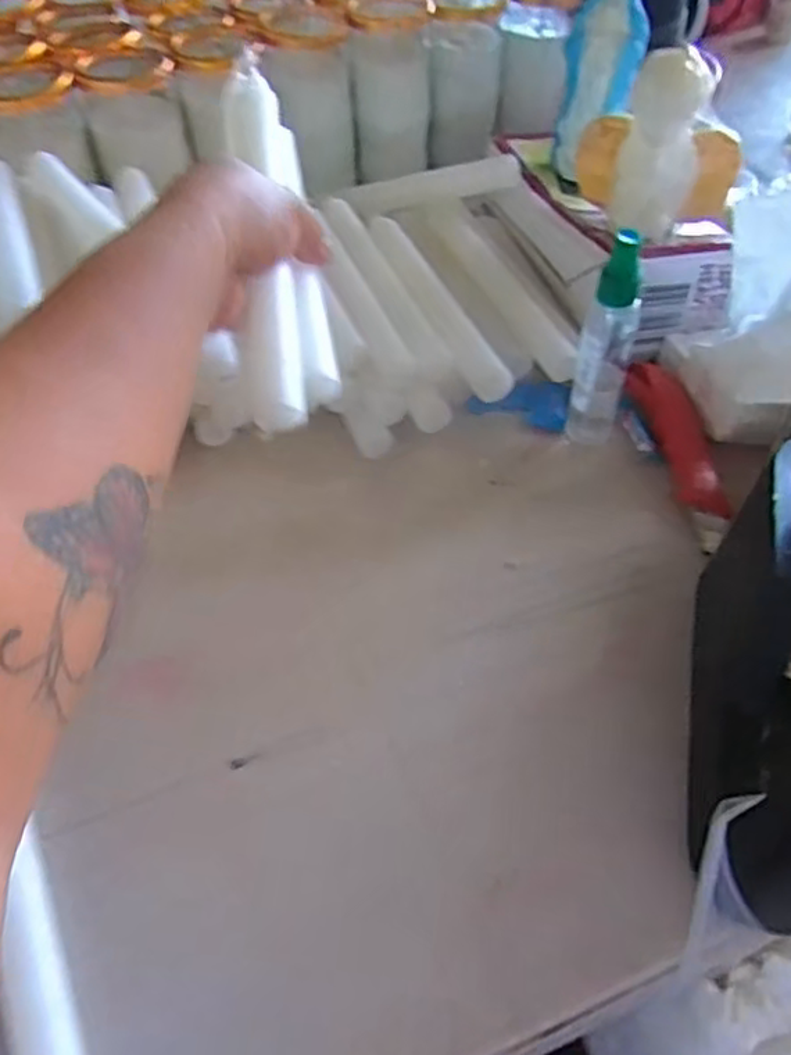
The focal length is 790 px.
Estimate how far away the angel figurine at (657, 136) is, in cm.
50.3
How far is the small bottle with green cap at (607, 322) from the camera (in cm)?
45.6
